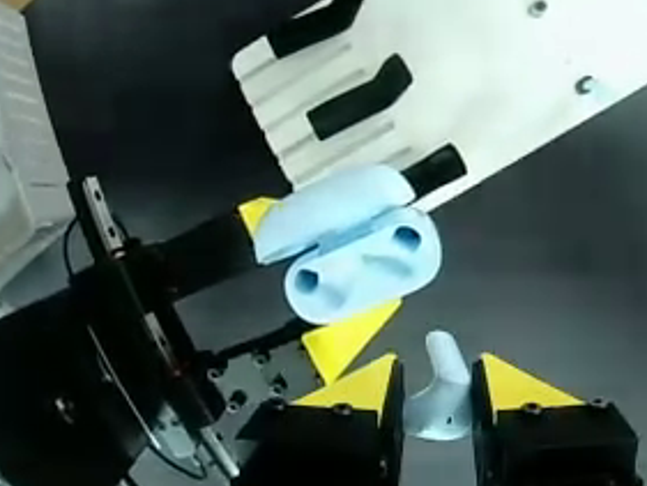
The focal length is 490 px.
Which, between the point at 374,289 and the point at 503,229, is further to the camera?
the point at 503,229

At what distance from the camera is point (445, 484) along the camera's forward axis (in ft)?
1.102

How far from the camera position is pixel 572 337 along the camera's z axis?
0.299 m

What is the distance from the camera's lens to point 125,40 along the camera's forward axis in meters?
0.352

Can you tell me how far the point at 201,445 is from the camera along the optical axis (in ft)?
0.579

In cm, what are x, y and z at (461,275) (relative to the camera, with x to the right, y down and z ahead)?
(8.9, 2.2, 31.0)

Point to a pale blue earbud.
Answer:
[443,399]

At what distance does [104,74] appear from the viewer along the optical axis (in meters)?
0.360

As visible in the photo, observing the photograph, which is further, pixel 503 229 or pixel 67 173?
pixel 67 173

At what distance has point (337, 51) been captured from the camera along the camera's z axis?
304 mm

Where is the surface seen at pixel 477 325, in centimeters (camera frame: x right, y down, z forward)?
(10.1, 5.7, 31.2)

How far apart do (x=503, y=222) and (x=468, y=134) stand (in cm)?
6.1

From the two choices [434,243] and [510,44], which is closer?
[434,243]

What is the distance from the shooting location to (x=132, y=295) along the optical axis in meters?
0.164

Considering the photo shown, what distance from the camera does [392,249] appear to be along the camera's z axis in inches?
5.60

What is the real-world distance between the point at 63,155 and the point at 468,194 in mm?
336

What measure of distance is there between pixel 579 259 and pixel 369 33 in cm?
20.5
